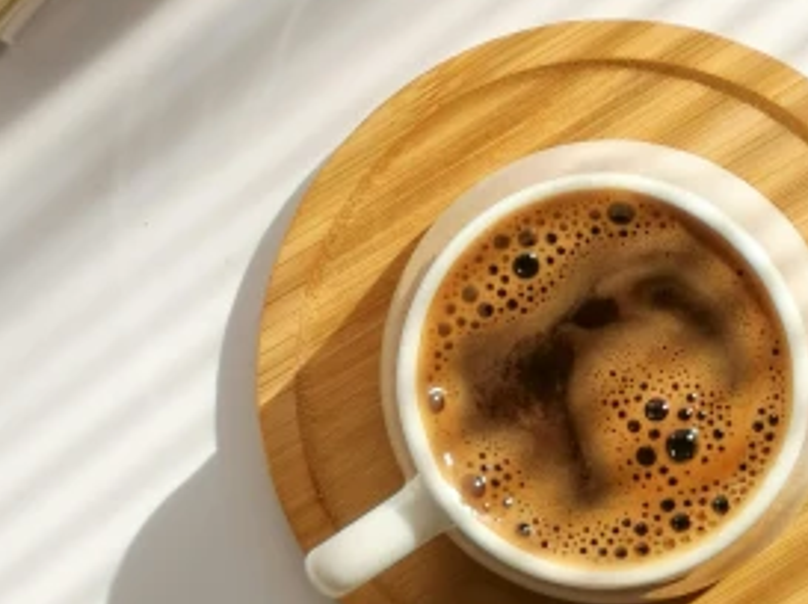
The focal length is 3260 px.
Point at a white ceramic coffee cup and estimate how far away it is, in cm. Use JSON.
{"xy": [406, 395], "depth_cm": 49.3}
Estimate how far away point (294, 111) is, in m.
0.54
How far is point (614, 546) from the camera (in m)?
0.50
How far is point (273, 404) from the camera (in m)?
0.52
